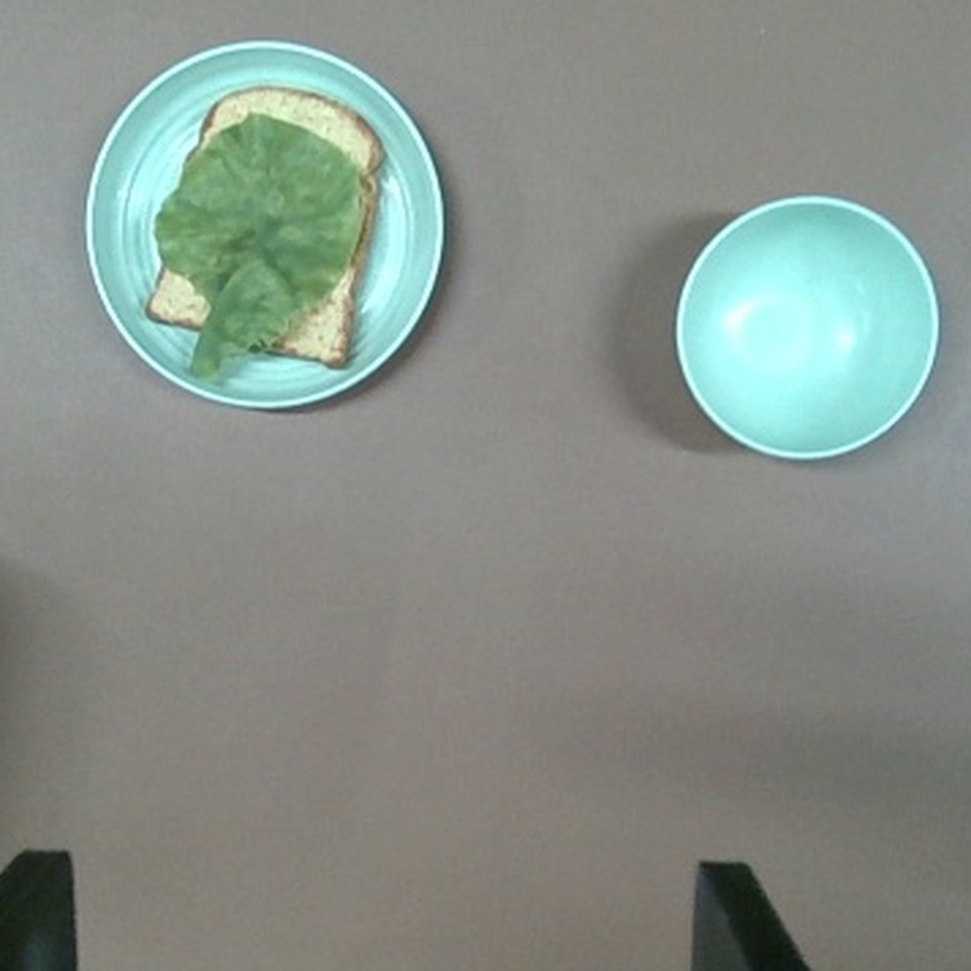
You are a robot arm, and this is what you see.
Nudging the plate at pixel 150,142 so it sits nearer the image's vertical centre line means moving it which way, left or right? Answer in JSON.
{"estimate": "right"}
Say the plate at pixel 150,142 is blown rightward. Does it drift toward the middle or the edge of the image? Answer in JSON.
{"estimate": "the middle"}
